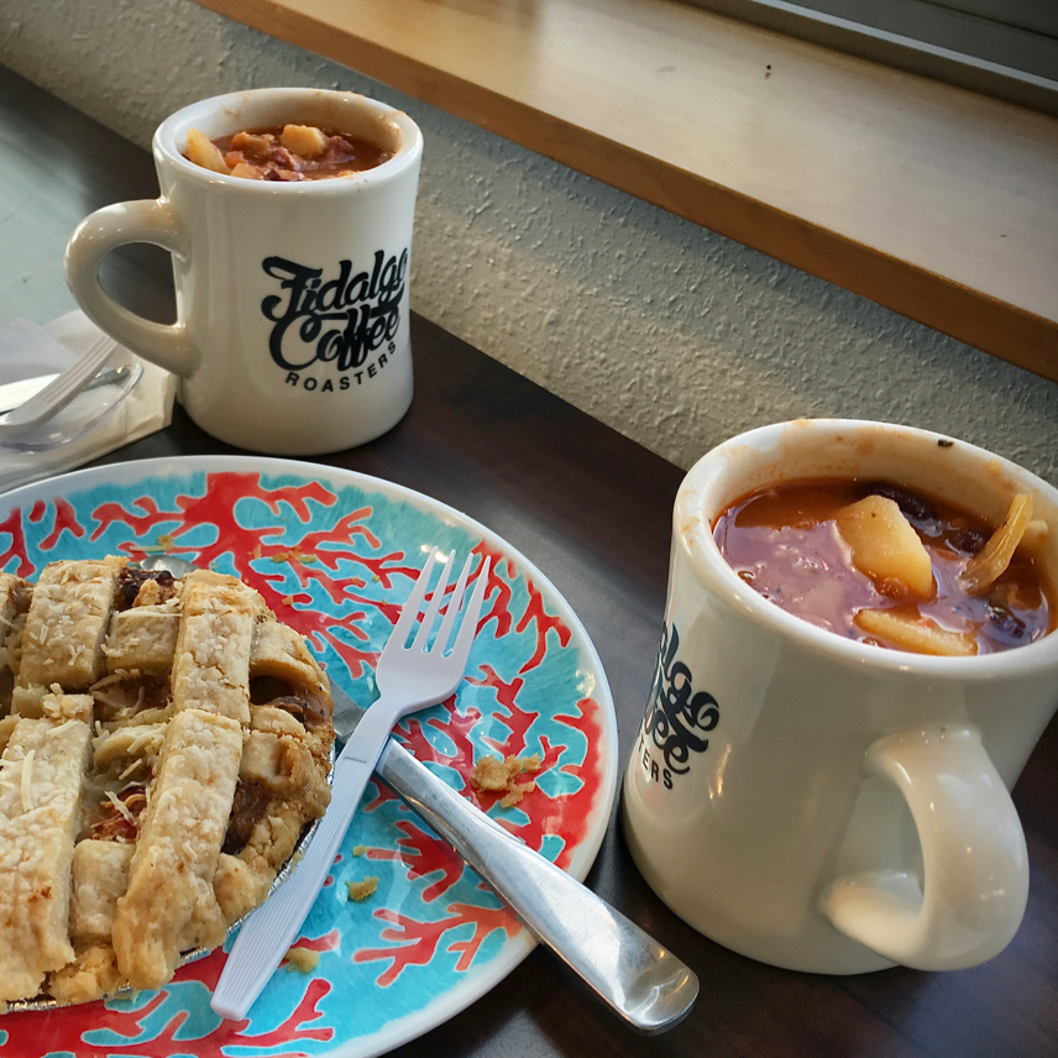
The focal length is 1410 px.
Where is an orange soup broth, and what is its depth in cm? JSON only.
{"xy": [837, 591], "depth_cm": 27.9}
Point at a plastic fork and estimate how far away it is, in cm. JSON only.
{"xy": [401, 695], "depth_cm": 35.9}
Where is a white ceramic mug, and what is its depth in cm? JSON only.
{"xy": [848, 729], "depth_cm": 26.0}
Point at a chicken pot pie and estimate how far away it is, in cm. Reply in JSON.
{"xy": [51, 780], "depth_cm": 30.8}
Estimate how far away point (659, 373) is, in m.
0.48
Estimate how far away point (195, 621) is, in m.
0.34
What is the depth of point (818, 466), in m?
0.30
